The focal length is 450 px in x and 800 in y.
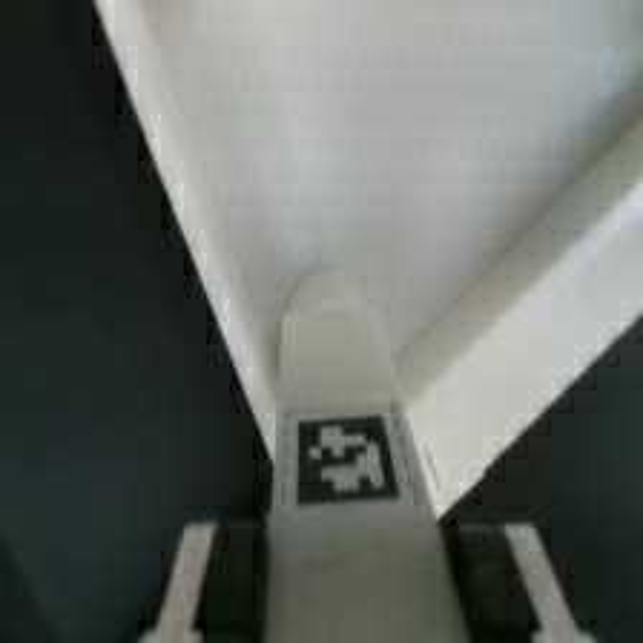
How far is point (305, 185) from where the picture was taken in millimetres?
167

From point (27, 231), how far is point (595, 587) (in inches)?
10.13

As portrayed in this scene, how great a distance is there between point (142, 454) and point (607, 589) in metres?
0.215

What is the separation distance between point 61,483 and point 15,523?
0.021 meters

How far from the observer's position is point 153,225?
0.167 meters

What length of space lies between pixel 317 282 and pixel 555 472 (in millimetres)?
121

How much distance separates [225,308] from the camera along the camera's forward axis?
0.145 m

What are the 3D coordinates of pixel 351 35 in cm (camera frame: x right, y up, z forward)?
(0.9, 5.6, 16.0)

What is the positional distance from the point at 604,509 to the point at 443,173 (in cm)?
12.2

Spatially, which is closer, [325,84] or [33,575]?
[325,84]

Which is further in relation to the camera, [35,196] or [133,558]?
[133,558]

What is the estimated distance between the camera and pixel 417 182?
0.563 ft

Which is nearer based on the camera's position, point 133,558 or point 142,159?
point 142,159

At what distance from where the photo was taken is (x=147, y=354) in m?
0.175

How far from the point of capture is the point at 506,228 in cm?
17.9

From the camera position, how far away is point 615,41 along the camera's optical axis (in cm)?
17.1

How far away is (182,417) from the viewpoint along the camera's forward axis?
181mm

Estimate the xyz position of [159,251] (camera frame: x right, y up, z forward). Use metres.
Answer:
(-0.062, 0.014, 0.169)

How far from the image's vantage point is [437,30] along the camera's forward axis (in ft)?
0.535

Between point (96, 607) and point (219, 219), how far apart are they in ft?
0.357

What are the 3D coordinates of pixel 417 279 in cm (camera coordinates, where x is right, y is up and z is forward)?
(3.6, 0.8, 17.8)
